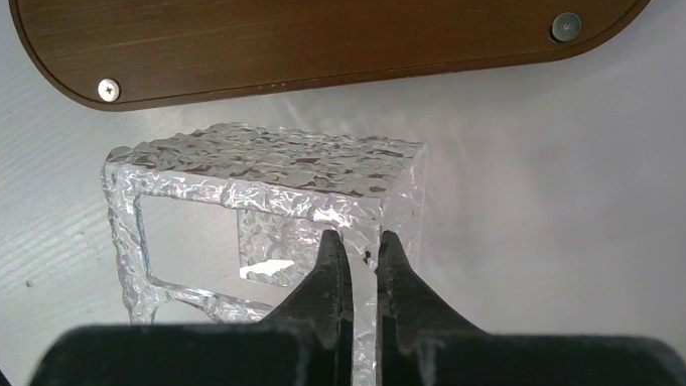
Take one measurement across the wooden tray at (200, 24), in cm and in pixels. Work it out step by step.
Physical span ~ 29.3 cm
Edges: (17, 29), (621, 29)
Span in the image = 621 - 17 = 604 px
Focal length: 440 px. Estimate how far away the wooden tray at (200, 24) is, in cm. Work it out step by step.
Distance = focal length * physical span / span in the image = 440 * 29.3 / 604 = 21.3 cm
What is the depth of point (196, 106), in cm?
24.6
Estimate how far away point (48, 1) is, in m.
0.22
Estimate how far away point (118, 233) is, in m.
0.15
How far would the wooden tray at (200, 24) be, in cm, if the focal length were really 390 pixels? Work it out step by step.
Distance = focal length * physical span / span in the image = 390 * 29.3 / 604 = 18.9 cm
